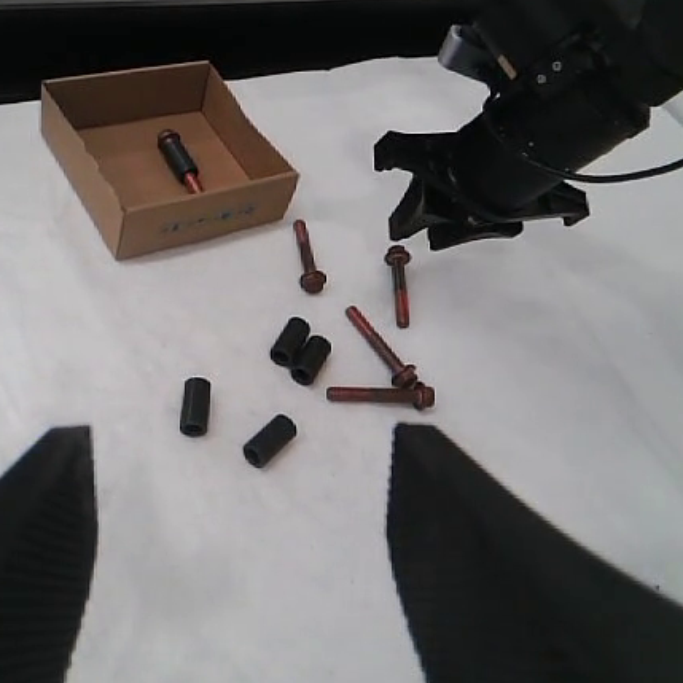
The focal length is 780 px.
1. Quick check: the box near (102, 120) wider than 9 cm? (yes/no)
Yes
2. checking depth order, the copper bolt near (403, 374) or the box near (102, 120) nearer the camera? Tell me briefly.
It's the copper bolt.
